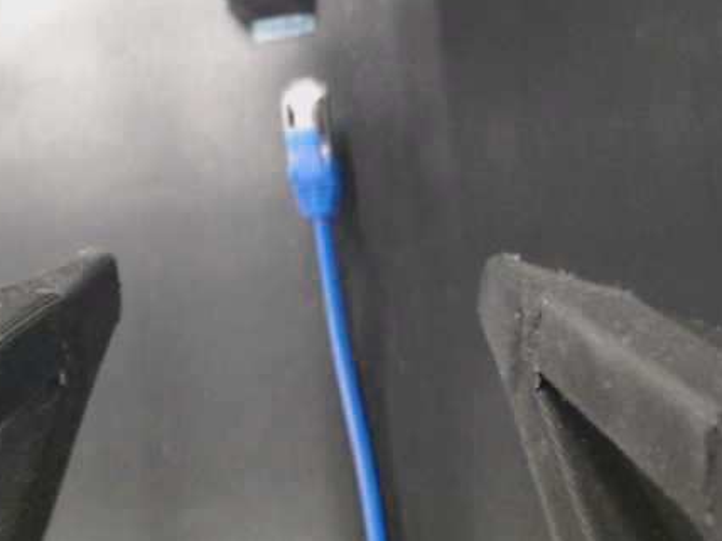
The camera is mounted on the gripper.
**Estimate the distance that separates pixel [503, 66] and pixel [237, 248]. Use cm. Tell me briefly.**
I'd say 8.9 cm.

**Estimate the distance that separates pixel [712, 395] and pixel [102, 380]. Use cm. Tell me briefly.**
I'd say 22.1 cm.

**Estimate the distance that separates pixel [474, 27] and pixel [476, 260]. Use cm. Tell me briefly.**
I'd say 6.6 cm.

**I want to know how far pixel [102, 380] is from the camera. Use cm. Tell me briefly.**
It's about 29.5 cm away.

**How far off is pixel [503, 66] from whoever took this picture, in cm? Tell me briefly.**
It's about 30.3 cm away.

